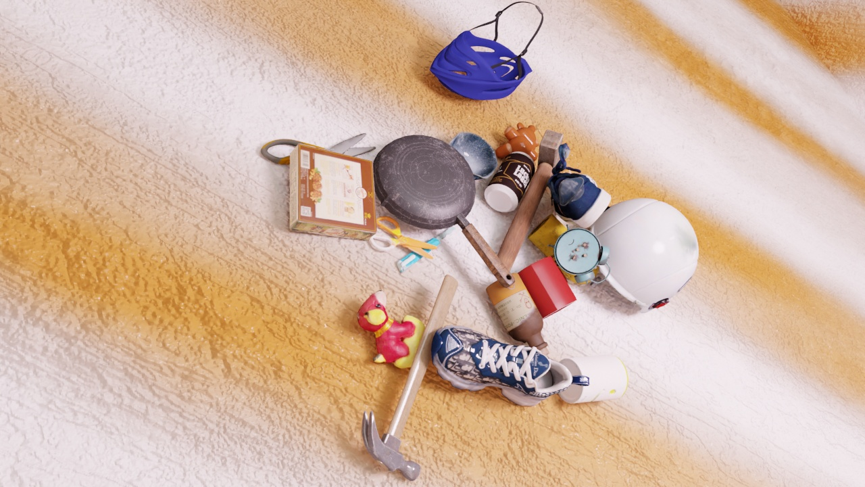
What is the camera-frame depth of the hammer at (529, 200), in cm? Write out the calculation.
Opposite edges: (556, 132), (504, 265)
Physical size parallel to the image plane ≈ 28.5 cm
Apparent size = √((556 - 504)² + (265 - 132)²) = 143 px
Focal length ≈ 620 px
Depth = focal length · physical size / apparent size = 620 · 28.5 / 143 = 123.6 cm
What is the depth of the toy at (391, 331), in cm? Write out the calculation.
Opposite edges: (358, 311), (414, 355)
Physical size parallel to the image plane ≈ 11.6 cm
Apparent size = √((414 - 358)² + (355 - 311)²) = 71 px
Depth = focal length · physical size / apparent size = 620 · 11.6 / 71 = 101.3 cm
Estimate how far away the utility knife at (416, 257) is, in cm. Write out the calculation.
Opposite edges: (397, 268), (455, 226)
Physical size parallel to the image plane ≈ 12.9 cm
Apparent size = √((455 - 397)² + (268 - 226)²) = 72 px
Depth = focal length · physical size / apparent size = 620 · 12.9 / 72 = 111.1 cm
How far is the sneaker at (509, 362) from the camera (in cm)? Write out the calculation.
Opposite edges: (433, 335), (588, 380)
Physical size parallel to the image plane ≈ 26.0 cm
Apparent size = √((588 - 433)² + (380 - 335)²) = 161 px
Depth = focal length · physical size / apparent size = 620 · 26.0 / 161 = 100.1 cm
